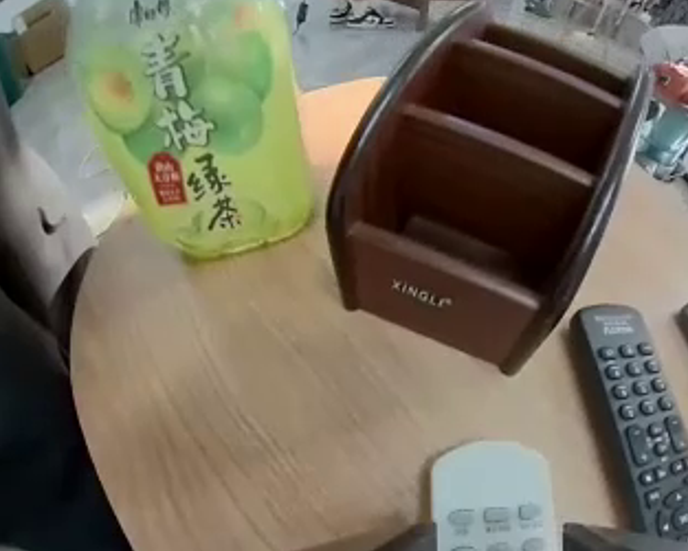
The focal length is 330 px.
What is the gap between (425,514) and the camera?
0.119 m

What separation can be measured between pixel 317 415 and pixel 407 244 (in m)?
0.090

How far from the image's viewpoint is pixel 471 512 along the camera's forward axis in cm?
10.6

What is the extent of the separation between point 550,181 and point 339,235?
90 mm

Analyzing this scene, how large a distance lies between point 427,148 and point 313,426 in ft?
0.451

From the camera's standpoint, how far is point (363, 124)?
137 millimetres

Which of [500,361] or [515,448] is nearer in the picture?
[515,448]

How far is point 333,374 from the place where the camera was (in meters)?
0.169

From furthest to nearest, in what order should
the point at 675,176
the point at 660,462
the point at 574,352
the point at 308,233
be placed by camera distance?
1. the point at 675,176
2. the point at 308,233
3. the point at 574,352
4. the point at 660,462

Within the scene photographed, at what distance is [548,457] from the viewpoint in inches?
4.78

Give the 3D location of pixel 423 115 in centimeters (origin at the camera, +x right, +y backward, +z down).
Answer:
(2.9, -13.9, -6.8)

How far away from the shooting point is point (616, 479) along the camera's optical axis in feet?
0.341

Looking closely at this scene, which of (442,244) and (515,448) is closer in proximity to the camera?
(515,448)

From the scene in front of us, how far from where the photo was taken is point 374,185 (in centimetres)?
15.4

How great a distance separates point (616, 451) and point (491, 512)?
7.0 centimetres

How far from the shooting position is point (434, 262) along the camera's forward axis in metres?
0.132

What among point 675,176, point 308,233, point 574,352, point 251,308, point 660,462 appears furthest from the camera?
point 675,176

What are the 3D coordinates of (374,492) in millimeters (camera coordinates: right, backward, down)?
(7, -130, 94)

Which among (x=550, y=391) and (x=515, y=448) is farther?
(x=550, y=391)

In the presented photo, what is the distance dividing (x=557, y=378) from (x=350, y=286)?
0.120 m

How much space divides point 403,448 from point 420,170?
0.436 ft

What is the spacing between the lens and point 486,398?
14.6 centimetres

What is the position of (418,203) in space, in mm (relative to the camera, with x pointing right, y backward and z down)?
(38, -181, -40)
